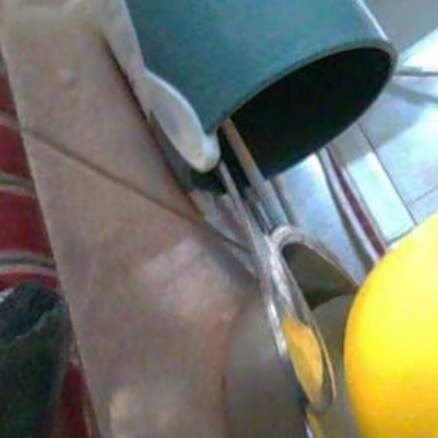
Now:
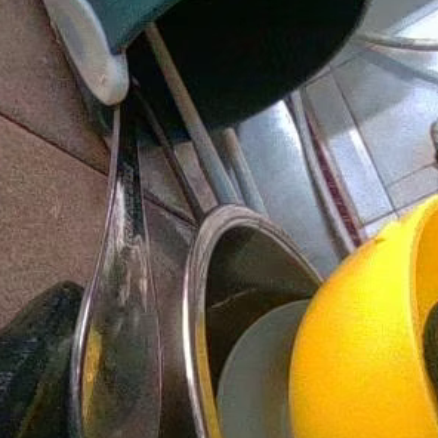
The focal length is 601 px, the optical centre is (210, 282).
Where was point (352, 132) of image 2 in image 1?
[370, 156]
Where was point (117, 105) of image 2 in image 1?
[209, 171]
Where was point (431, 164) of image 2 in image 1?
out of view
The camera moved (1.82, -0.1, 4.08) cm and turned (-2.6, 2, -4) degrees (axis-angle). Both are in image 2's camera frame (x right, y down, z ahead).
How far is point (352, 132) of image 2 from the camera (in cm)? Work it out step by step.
Match in image 1: (370, 156)
Lens distortion: small
Without the rotation = (370, 156) rotated by (2.6, -2, 4) degrees = (359, 139)
Shift in x = 359 - 352 = 7 px, too small to triangulate
Depth ≈ 65.8 cm
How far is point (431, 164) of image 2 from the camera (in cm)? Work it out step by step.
Match in image 1: out of view, so can't triangulate
Depth ≈ 61.0 cm
